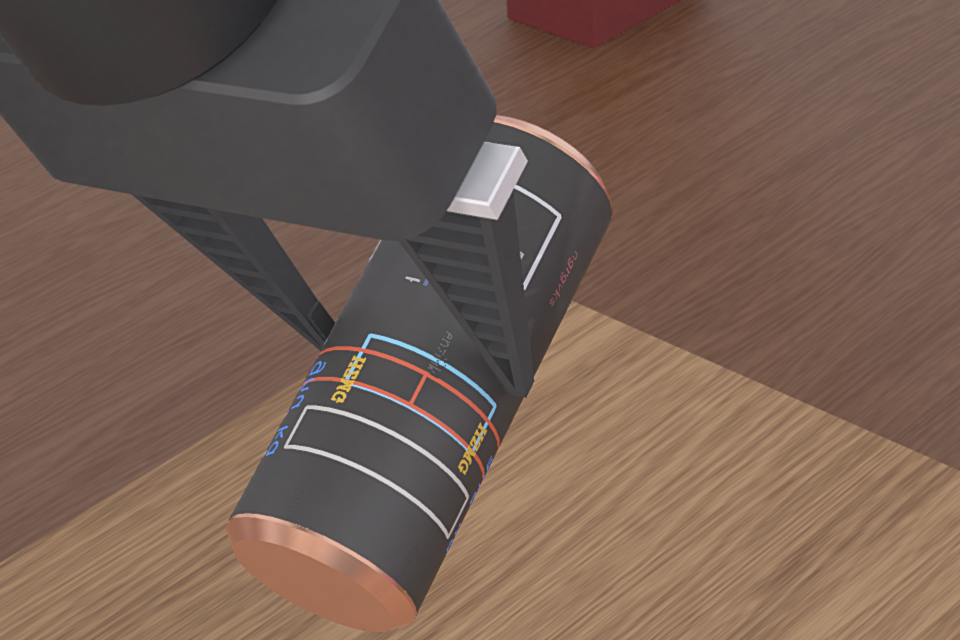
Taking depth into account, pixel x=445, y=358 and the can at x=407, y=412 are 0.02 m apart.
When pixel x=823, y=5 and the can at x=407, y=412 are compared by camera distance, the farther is pixel x=823, y=5.
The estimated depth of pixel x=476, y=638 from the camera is 0.96 m.
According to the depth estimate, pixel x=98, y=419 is 2.59 m from the camera.
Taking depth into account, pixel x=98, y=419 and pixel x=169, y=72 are 2.16 m apart.
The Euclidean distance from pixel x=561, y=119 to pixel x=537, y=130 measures 2.55 m.
